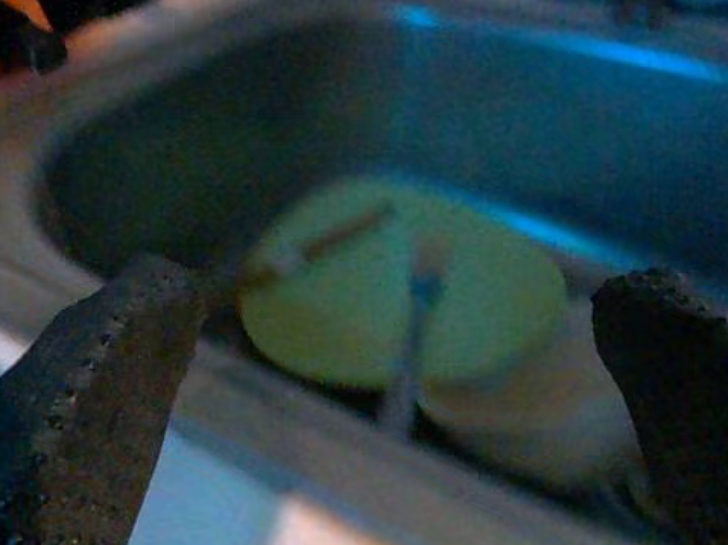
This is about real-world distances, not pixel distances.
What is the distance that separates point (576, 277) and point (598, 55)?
160mm

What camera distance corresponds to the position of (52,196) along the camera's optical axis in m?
0.27

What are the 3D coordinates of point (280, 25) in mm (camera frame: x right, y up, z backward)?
(-60, 178, -424)

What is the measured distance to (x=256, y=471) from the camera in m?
0.16

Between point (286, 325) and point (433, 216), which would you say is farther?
point (433, 216)

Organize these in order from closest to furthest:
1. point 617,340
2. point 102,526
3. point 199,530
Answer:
point 102,526 < point 617,340 < point 199,530

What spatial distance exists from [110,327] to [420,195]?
442 mm

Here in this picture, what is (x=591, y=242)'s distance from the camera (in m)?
0.47

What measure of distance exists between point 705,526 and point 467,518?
8.1cm

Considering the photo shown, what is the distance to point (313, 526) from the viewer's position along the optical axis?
14.9cm

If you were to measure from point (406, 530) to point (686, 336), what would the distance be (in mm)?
91

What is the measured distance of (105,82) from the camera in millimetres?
335

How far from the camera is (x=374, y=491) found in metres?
0.16

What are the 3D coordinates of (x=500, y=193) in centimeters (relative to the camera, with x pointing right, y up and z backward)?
(11.0, 6.4, -49.0)

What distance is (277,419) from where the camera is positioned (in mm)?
170

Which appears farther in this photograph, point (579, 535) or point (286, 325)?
point (286, 325)

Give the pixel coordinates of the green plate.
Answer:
(394, 278)

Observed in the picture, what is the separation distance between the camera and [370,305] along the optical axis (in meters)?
0.43
